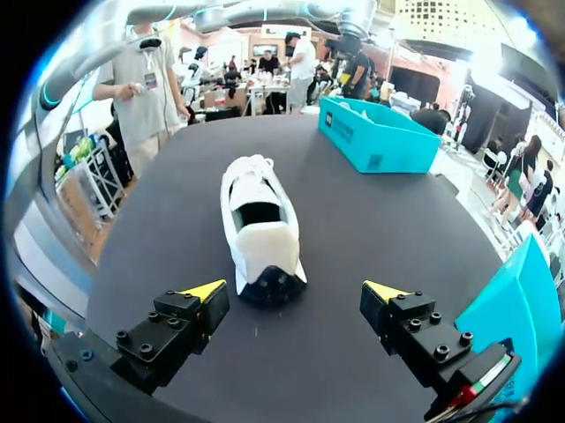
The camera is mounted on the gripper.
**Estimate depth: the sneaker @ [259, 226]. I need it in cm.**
approximately 15.9 cm

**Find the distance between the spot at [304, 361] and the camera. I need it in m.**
approximately 0.169 m

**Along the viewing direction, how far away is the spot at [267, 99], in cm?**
approximately 236.8 cm

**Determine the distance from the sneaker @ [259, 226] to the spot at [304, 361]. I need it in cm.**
approximately 16.7 cm

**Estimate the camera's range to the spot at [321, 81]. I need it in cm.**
approximately 284.6 cm

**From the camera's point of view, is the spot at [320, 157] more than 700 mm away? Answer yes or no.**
no

